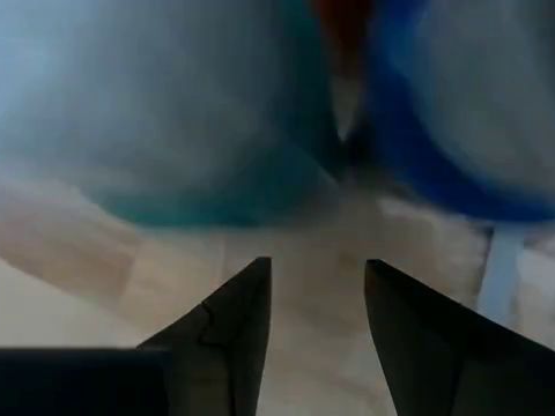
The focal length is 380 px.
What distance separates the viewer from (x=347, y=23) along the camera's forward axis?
0.116 metres

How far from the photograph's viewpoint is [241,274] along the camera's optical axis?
0.092m

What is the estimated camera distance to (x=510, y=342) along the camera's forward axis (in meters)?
0.060

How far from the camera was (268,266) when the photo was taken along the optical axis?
0.099m

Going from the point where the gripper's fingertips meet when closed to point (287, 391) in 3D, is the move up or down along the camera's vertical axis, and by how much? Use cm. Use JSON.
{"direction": "down", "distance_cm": 4.4}

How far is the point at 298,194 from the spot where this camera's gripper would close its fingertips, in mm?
28

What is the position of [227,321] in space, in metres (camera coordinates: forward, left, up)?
(0.068, 0.009, -0.021)

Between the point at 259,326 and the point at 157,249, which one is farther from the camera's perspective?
the point at 157,249

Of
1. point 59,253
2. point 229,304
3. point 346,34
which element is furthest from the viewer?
point 59,253

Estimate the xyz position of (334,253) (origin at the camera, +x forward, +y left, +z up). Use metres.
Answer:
(0.122, -0.019, -0.015)

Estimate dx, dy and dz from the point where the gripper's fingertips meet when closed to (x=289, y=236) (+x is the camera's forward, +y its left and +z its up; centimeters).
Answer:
(1.5, 0.9, 1.0)

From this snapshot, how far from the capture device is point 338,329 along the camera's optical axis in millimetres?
125

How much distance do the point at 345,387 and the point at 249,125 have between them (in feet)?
0.306

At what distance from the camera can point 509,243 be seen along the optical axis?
114 mm

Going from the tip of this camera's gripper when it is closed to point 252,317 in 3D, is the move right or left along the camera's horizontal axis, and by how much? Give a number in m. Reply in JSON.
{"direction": "left", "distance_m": 0.018}

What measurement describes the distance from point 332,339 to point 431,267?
40 mm

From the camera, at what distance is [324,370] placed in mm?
126

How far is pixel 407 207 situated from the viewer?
117mm

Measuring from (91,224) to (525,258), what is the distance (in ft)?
0.473

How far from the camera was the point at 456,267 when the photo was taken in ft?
0.385

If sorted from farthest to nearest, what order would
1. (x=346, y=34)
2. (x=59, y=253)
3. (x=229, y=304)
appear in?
(x=59, y=253) → (x=346, y=34) → (x=229, y=304)

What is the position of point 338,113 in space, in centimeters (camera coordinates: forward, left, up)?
(11.9, -1.9, 3.0)

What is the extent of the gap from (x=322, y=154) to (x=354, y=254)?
3.4 centimetres

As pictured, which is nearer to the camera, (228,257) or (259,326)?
(259,326)

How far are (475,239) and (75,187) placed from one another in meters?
0.135

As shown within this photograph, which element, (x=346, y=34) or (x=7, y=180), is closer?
(x=346, y=34)

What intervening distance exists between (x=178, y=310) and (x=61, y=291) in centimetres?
4.5
